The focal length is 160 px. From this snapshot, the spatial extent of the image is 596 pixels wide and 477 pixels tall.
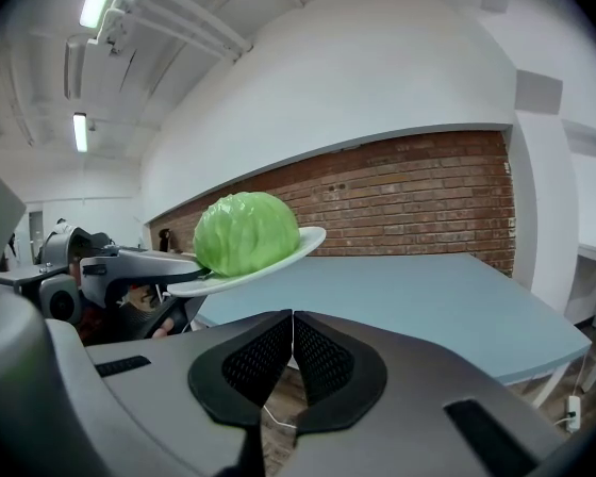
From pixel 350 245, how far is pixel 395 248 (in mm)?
261

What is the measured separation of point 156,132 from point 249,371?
3.984m

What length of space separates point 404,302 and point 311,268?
48.9 cm

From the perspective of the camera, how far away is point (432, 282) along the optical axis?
0.452 m

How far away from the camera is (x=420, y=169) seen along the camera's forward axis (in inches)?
27.77

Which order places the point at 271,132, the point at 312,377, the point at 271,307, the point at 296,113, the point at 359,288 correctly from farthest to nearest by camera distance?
the point at 271,132 → the point at 296,113 → the point at 359,288 → the point at 271,307 → the point at 312,377

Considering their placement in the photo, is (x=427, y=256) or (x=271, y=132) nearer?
(x=427, y=256)

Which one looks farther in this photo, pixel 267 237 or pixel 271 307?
pixel 271 307

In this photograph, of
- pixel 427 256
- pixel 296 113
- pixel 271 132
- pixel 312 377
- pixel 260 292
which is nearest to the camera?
pixel 312 377

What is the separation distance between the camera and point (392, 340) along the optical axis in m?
0.067

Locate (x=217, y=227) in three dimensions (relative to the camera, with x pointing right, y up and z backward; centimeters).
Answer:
(-5.6, 0.7, -10.5)

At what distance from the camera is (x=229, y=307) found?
1.554ft

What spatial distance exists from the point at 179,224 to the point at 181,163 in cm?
90.3

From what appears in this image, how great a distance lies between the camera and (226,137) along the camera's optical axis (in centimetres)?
117.0

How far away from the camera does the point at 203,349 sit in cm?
5.7

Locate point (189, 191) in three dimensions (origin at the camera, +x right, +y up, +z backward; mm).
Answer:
(-1212, 522, -1550)

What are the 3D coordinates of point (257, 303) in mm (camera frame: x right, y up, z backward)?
(-130, -211, -491)

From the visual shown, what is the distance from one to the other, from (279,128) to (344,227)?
77.6cm

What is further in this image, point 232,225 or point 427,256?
point 427,256

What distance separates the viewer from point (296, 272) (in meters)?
0.799

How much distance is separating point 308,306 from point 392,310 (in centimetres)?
23.0

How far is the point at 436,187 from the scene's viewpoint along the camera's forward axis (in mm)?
680

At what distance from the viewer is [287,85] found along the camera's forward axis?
0.839 m
